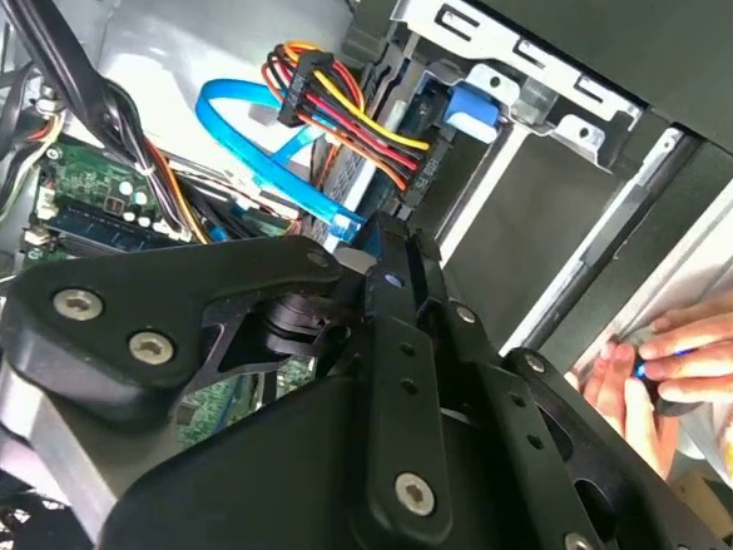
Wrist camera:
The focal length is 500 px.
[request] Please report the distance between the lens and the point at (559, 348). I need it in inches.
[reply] 7.4 in
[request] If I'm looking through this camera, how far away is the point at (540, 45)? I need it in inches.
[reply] 5.4 in
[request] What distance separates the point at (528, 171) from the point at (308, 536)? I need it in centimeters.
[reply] 24.0 cm
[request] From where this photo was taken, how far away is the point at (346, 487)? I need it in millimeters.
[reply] 66 mm
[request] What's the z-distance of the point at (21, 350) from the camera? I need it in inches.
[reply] 2.5 in
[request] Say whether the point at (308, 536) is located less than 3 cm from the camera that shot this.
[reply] no
